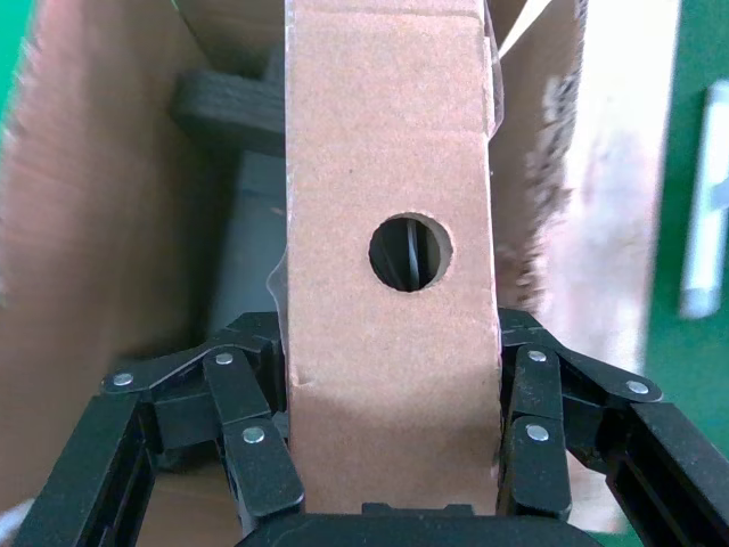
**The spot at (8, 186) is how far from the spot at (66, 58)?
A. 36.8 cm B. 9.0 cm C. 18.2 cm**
B

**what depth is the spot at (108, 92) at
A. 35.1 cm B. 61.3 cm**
A

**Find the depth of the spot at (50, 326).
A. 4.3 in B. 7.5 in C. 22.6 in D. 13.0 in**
D

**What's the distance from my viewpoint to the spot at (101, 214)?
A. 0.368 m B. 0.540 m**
A

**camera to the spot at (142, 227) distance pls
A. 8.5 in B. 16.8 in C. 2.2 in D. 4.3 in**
B

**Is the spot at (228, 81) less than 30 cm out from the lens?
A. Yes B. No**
B

